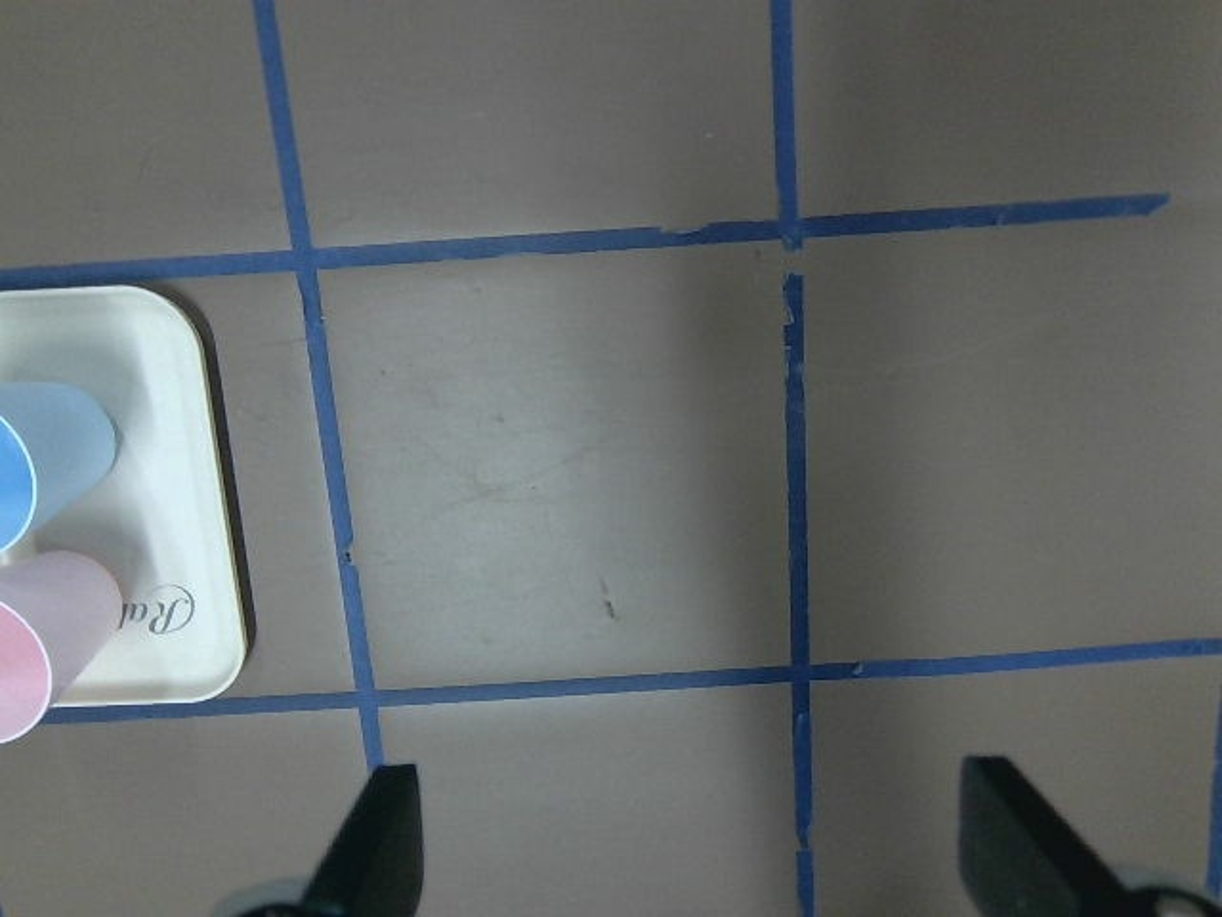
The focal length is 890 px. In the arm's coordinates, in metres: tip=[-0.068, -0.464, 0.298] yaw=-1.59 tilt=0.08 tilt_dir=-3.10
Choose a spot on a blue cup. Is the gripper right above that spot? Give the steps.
Blue cup: pixel (48, 449)
Spot straight below the gripper: (640, 458)
Offset right in the picture ≈ -0.261 m
Offset up in the picture ≈ 0.023 m
Picture right, in the arm's axes = (cos(yaw), sin(yaw)) = (cos(-1.59), sin(-1.59)) = (-0.019, -1.000)
Picture up, in the arm's axes = (-sin(yaw), cos(yaw)) = (1.000, -0.019)
Move = offset right × picture right + offset up × picture up = -0.261 × (-0.019, -1.000) + 0.023 × (1.000, -0.019) = (0.028, 0.261) m
New position = tip + move = (-0.068, -0.464) + (0.028, 0.261) = (-0.040, -0.203) m
Length of the move = √(0.028² + 0.261²) = 0.262 m
Lined up (within 0.02 m)? 0.262 ≥ 0.02, so no
